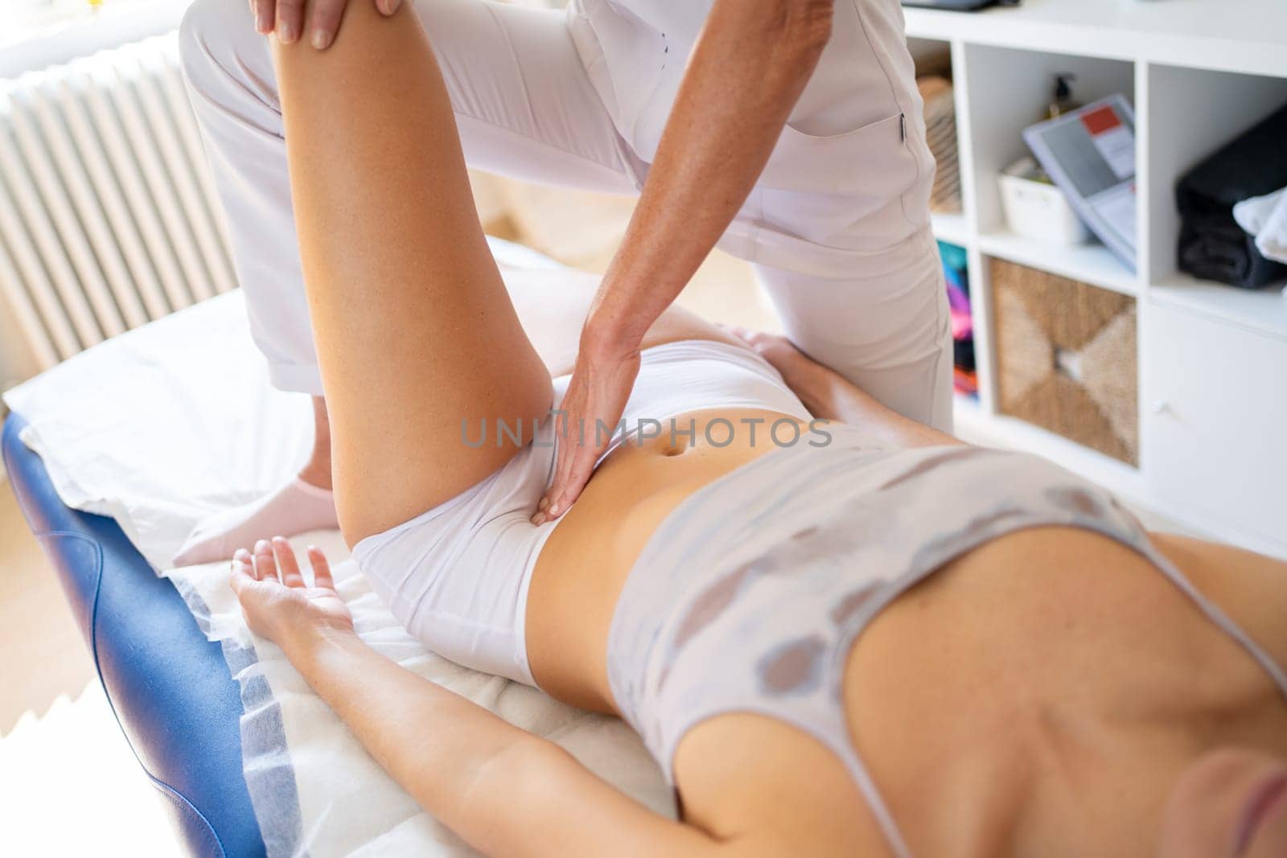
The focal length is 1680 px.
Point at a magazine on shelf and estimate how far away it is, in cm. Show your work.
Position in the image: (1094, 167)
Opposite edges: (1074, 111), (1132, 270)
Apparent size = √((1132 - 1074)² + (270 - 111)²) = 169 px
Real size ≈ 26.2 cm
Depth = focal length · real size / apparent size = 1680 · 26.2 / 169 = 260.4 cm
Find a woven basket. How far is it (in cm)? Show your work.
Position in the image: (1068, 358)
Opposite edges: (999, 260), (1132, 463)
Apparent size = √((1132 - 999)² + (463 - 260)²) = 243 px
Real size ≈ 39.1 cm
Depth = focal length · real size / apparent size = 1680 · 39.1 / 243 = 270.3 cm
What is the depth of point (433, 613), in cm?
186.2
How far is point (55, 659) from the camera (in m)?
2.723
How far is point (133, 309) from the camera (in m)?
3.298
